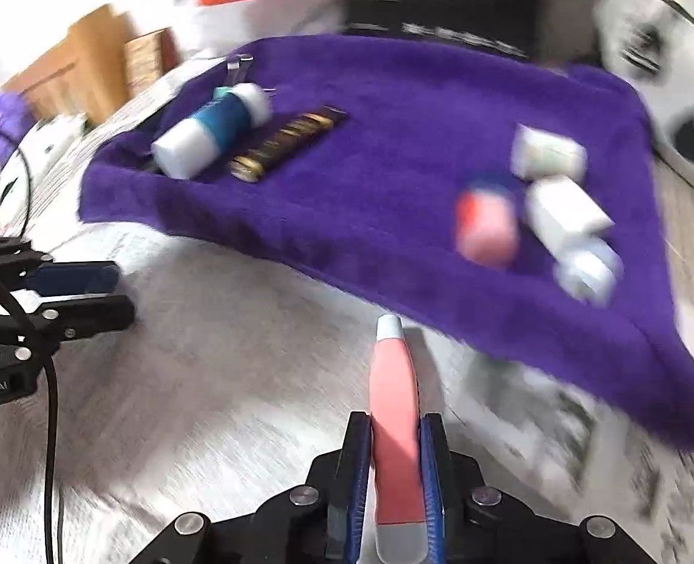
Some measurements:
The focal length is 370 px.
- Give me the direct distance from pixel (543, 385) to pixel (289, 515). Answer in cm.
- Just about 10.8 centimeters.
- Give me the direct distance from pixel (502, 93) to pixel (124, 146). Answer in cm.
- Just about 27.4 centimeters.
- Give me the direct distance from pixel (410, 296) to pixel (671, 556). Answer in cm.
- Just about 15.3 centimeters.
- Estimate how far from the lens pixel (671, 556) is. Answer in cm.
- Roughly 7.1 centimeters.
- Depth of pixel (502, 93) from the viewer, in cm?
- 23.3 centimeters, roughly.
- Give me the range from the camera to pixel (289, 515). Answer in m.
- It's about 0.068 meters away.
